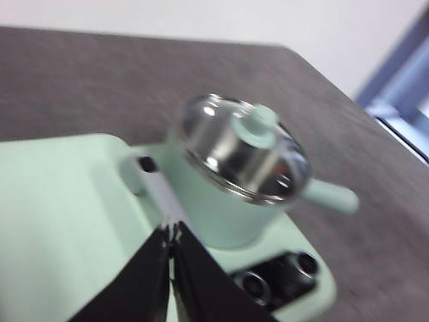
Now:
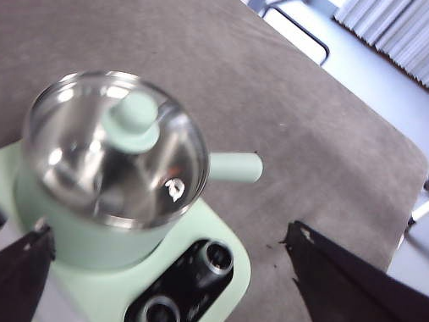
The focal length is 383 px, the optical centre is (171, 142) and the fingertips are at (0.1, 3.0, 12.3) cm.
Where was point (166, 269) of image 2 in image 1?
[260, 262]
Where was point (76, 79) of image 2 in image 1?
[215, 99]
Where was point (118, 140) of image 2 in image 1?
[242, 136]
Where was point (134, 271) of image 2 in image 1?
[236, 254]
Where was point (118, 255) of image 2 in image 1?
[228, 228]
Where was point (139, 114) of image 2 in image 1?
[262, 118]
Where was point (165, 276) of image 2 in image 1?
[259, 267]
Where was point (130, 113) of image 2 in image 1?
[255, 117]
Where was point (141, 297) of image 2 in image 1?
[240, 272]
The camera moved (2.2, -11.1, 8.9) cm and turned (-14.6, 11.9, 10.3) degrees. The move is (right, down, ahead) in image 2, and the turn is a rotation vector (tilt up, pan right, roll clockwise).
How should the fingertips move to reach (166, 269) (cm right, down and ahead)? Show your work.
Same point in image 1: (260, 262)
Lens distortion: small
Corrected for the turn = (260, 262) rotated by (14.6, -11.9, -10.3) degrees = (187, 149)
Disparity in y = 149 − 269 = -120 px
Pixels from centre = 149 − 142 = 7 px
Depth = (focal length × move down − pixels from centre × move ahead) ÷ disparity = (383 × (-11.1) − 7 × 8.9) ÷ (-120) = (-4251.3 − 62.3) ÷ (-120) = -4313.6 ÷ (-120) = 35.9 cm
Right of the camera = (x − centre x) × depth ÷ focal length = (166 − 171) × 35.9 ÷ 383 = -0.5 cm
Down from the camera = (y − centre y) × depth ÷ focal length = (269 − 142) × 35.9 ÷ 383 = 11.9 cm
Offset = (right, down, depth) − fingertips = (-0.5, 11.9, 35.9) − (0.1, 3.0, 12.3) = (-0.6, 8.9, 23.6) cm
Between the fingers? no
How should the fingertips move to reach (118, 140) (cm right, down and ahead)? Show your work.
Same point in image 1: (242, 136)
Lens distortion: small
Corrected for the turn = (242, 136) rotated by (14.6, -11.9, -10.3) degrees = (152, 31)
Disparity in y = 31 − 140 = -109 px
Pixels from centre = 31 − 142 = -111 px
Depth = (focal length × move down − pixels from centre × move ahead) ÷ disparity = (383 × (-11.1) − (-111) × 8.9) ÷ (-109) = (-4251.3 − (-987.9)) ÷ (-109) = -3263.4 ÷ (-109) = 29.9 cm
Right of the camera = (x − centre x) × depth ÷ focal length = (118 − 171) × 29.9 ÷ 383 = -4.1 cm
Down from the camera = (y − centre y) × depth ÷ focal length = (140 − 142) × 29.9 ÷ 383 = -0.2 cm
Offset = (right, down, depth) − fingertips = (-4.1, -0.2, 29.9) − (0.1, 3.0, 12.3) = (-4.2, -3.2, 17.6) cm
Between the fingers? no
